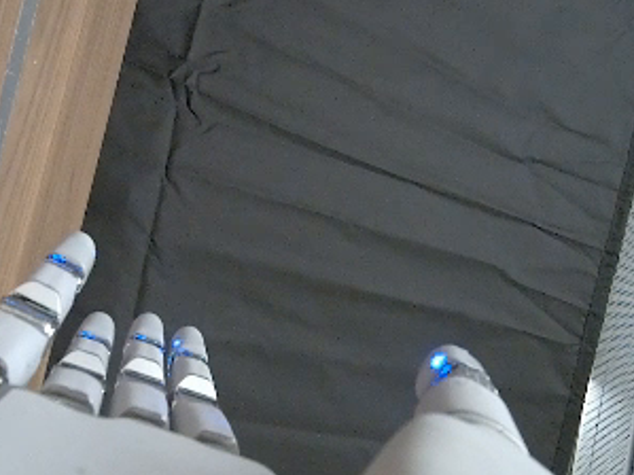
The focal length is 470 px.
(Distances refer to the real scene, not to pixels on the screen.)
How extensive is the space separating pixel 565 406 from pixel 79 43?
865 mm

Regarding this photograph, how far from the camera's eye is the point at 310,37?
28.55 inches

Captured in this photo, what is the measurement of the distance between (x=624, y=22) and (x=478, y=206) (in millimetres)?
401

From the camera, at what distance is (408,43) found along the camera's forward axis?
31.24 inches

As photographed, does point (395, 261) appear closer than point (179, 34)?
No

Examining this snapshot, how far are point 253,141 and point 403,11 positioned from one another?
0.316 m

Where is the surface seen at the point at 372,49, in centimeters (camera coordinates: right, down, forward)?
(7.2, -25.2, 76.6)

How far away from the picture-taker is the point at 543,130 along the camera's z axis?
0.869 meters

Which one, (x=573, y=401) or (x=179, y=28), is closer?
(x=179, y=28)

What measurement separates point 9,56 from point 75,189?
0.673 feet

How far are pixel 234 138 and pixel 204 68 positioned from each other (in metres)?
0.093

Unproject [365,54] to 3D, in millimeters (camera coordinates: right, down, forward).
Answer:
(63, -245, 760)

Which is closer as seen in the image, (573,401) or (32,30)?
(32,30)

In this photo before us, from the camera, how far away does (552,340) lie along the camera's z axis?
842 millimetres

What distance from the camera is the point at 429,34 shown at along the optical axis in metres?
0.812

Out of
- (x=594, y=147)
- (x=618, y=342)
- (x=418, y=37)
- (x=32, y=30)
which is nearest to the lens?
(x=32, y=30)

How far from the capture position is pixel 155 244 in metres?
0.584

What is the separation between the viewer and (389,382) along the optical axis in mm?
719

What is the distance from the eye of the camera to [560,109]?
0.884m

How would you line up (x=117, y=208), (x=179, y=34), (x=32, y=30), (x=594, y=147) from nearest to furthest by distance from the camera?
(x=32, y=30) < (x=117, y=208) < (x=179, y=34) < (x=594, y=147)

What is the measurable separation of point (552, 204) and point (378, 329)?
0.358 meters

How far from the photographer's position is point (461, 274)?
784 millimetres

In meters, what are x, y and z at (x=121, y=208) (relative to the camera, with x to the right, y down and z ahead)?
(-0.248, -0.034, 0.568)
